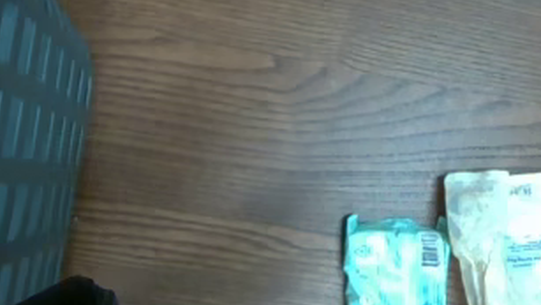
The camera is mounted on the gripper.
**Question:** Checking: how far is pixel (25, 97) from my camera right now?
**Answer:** 27.9 centimetres.

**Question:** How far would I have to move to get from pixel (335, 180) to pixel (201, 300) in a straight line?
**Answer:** 12.4 centimetres.

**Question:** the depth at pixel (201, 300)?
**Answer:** 42.2 centimetres.

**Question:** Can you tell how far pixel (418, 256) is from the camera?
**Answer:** 39.6 centimetres.

